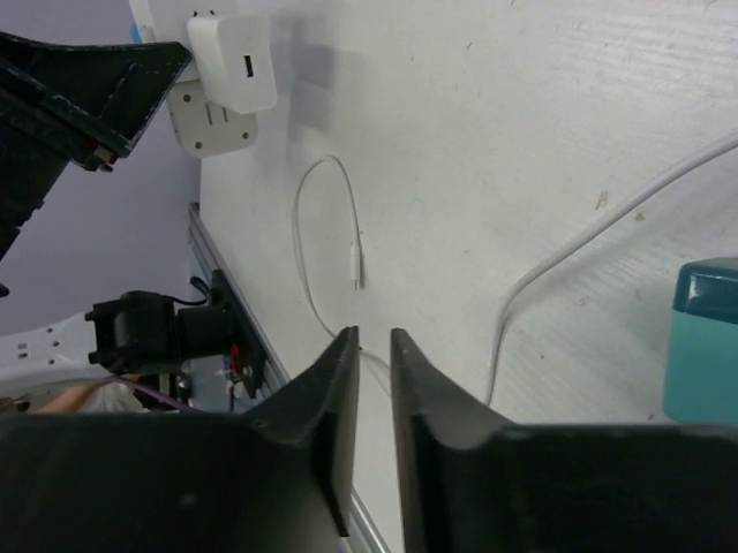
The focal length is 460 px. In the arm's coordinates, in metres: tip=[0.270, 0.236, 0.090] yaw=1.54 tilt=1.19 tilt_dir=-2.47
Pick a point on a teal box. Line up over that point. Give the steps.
Teal box: pixel (700, 383)
Where the gripper would land: (534, 318)
Gap right in the image ≈ 0.073 m
Gap up in the image ≈ -0.005 m
Image right, in the arm's axes = (cos(yaw), sin(yaw)) = (cos(1.54), sin(1.54)) = (0.031, 1.000)
Image up, in the arm's axes = (-sin(yaw), cos(yaw)) = (-1.000, 0.031)
Move = gap right × image right + gap up × image up = 0.073 × (0.031, 1.000) + (-0.005) × (-1.000, 0.031) = (0.007, 0.073) m
New position = tip + move = (0.270, 0.236) + (0.007, 0.073) = (0.277, 0.309) m
Length of the move = √(0.007² + 0.073²) = 0.073 m
Lined up before the move (within 0.02 m)? 0.073 ≥ 0.02, so no
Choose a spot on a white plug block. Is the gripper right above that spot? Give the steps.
White plug block: pixel (228, 45)
Where the gripper would land: (534, 318)
Gap right in the image ≈ -0.154 m
Gap up in the image ≈ 0.147 m
Image right, in the arm's axes = (cos(yaw), sin(yaw)) = (cos(1.54), sin(1.54)) = (0.031, 1.000)
Image up, in the arm's axes = (-sin(yaw), cos(yaw)) = (-1.000, 0.031)
Move = gap right × image right + gap up × image up = -0.154 × (0.031, 1.000) + 0.147 × (-1.000, 0.031) = (-0.152, -0.149) m
New position = tip + move = (0.270, 0.236) + (-0.152, -0.149) = (0.118, 0.087) m
Length of the move = √((-0.152)² + (-0.149)²) = 0.213 m
Lined up (within 0.02 m)? 0.213 ≥ 0.02, so no
